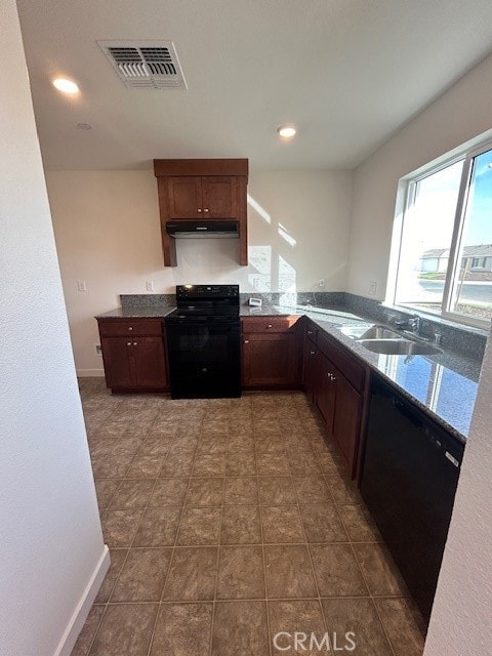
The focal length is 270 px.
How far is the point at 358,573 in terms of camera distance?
1.25 meters

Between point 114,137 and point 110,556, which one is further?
point 114,137

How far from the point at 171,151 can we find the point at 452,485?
10.2 ft

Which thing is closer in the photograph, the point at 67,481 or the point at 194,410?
the point at 67,481

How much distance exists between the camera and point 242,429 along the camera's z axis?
234 centimetres

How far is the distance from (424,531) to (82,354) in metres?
3.68

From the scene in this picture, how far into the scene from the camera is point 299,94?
5.76ft

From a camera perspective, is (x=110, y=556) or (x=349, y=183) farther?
(x=349, y=183)

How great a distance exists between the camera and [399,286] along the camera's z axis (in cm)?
243

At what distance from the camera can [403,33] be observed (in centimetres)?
130

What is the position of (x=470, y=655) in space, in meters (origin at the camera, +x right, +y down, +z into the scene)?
(0.44, 0.65, 0.53)

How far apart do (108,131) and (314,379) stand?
2.77 meters

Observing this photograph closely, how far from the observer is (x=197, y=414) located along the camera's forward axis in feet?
8.52

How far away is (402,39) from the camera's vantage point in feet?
4.36

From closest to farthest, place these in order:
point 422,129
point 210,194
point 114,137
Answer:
point 422,129 < point 114,137 < point 210,194

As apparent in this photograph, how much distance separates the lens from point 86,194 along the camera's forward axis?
306cm

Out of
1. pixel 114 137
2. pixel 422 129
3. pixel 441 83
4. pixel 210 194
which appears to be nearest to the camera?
pixel 441 83

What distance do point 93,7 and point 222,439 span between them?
2.59 m

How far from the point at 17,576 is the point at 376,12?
250 centimetres

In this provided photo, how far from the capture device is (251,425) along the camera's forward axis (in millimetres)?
2400

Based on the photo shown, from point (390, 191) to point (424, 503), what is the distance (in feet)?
8.04

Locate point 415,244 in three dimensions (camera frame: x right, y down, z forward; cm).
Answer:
(147, -72, 232)

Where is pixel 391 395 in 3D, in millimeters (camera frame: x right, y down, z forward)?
(673, 312, 1242)
